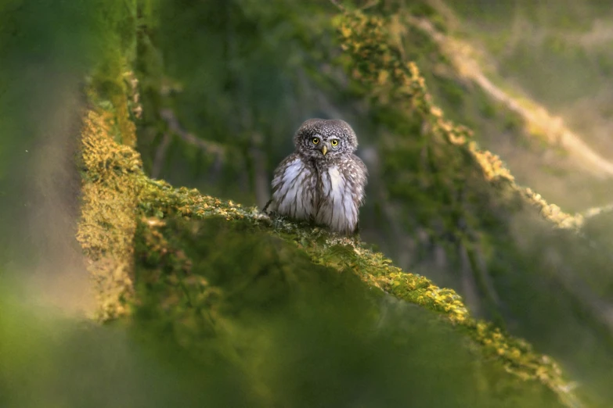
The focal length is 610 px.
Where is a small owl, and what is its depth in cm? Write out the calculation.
Pixel: (321, 177)
Edge pixels: (315, 223), (329, 119)
Size in the image = √((329 - 315)² + (223 - 119)²) = 105 px
Real size ≈ 13.5 cm
Distance = focal length × real size / size in the image = 610 × 13.5 / 105 = 78.4 cm
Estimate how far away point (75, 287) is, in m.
0.69
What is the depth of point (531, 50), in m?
0.81
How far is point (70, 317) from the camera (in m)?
0.69
